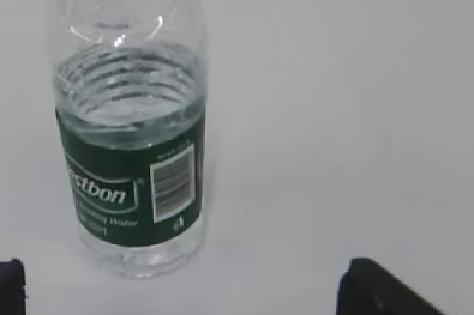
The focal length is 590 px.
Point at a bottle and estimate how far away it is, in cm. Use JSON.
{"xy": [127, 34], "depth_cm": 20.0}
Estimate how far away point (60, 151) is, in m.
0.334
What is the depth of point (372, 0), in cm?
46.1
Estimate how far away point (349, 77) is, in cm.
38.3
